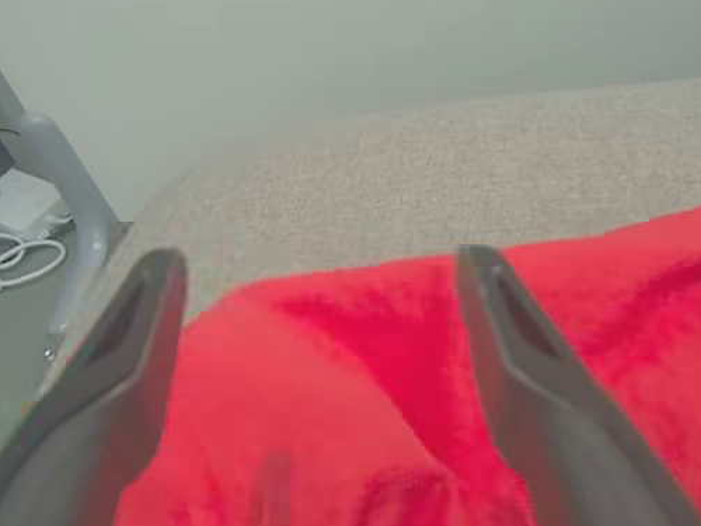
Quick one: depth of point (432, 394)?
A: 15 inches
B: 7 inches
B: 7 inches
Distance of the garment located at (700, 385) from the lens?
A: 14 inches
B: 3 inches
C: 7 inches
C: 7 inches
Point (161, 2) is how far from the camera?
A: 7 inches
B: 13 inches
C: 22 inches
C: 22 inches
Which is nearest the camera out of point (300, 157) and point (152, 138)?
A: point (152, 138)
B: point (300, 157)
B: point (300, 157)
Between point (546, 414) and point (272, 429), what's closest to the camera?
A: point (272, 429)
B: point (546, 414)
B: point (546, 414)
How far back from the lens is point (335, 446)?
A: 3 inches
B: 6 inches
B: 6 inches
